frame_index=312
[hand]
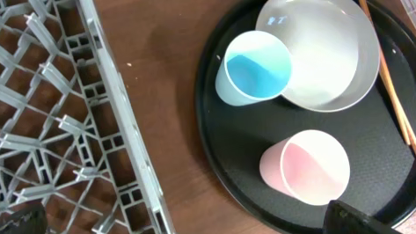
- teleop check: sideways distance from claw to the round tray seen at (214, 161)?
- 3 centimeters right.
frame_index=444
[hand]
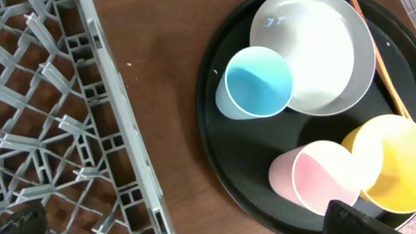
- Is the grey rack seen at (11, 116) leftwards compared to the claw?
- Yes.
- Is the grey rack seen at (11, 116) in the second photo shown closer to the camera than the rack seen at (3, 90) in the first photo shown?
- No.
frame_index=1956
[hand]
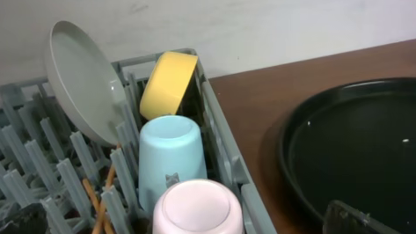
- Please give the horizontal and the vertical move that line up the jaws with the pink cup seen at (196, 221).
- 1 centimeter right; 6 centimeters down.
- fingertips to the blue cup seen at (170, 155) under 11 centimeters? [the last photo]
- No.
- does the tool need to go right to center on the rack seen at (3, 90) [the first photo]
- No.
